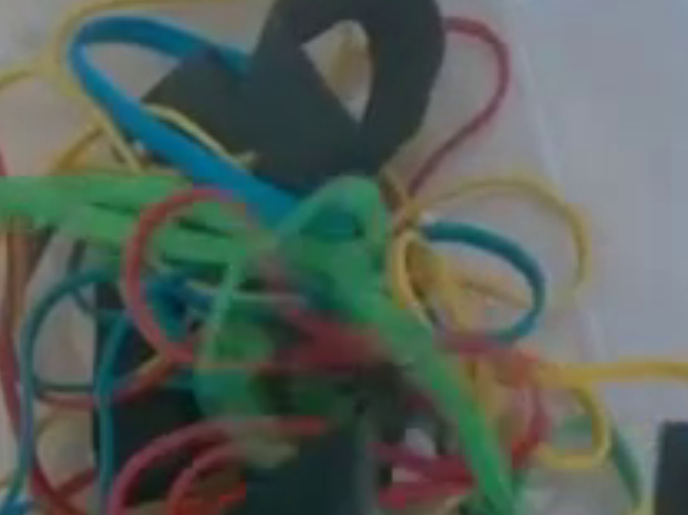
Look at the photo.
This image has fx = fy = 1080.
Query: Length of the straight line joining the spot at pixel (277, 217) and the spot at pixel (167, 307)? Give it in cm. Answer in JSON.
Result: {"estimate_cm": 2.5}
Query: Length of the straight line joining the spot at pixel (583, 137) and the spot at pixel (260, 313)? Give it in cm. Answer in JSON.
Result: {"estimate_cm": 8.5}
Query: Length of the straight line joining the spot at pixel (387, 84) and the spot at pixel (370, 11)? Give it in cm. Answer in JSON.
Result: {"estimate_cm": 1.7}
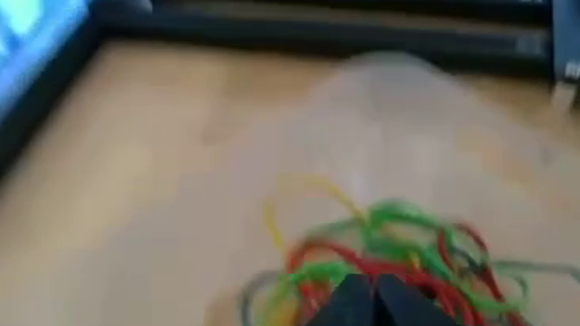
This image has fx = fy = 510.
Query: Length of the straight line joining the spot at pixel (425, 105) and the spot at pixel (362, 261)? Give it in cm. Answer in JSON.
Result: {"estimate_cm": 13.2}
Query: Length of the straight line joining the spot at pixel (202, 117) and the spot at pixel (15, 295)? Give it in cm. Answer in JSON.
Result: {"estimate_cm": 14.2}
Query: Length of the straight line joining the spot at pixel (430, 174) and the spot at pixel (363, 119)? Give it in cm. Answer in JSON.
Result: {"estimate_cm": 5.5}
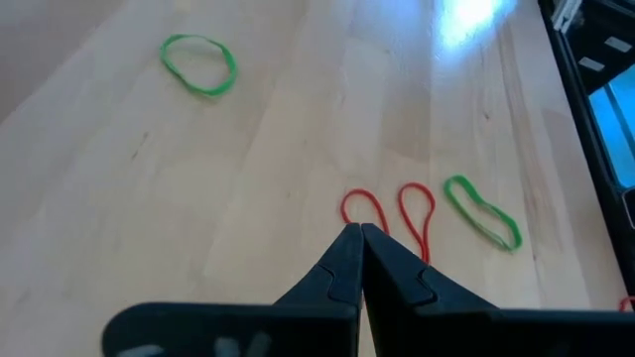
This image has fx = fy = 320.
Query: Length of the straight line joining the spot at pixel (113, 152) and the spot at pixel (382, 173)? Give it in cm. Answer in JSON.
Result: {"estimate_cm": 18.5}
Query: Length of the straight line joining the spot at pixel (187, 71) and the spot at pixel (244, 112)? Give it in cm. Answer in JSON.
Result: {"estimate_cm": 5.6}
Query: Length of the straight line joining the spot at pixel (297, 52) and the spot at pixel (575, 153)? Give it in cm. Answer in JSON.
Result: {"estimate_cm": 30.7}
